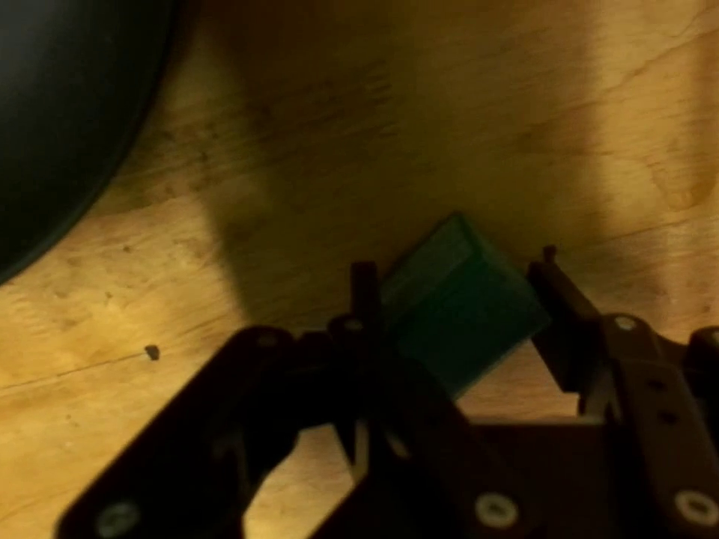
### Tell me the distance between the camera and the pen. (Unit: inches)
I can't tell, because I don't see any pen.

